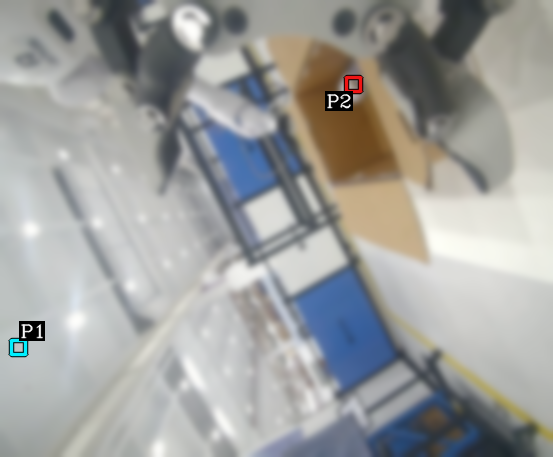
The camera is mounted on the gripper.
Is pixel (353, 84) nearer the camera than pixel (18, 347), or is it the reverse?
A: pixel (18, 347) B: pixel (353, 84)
B
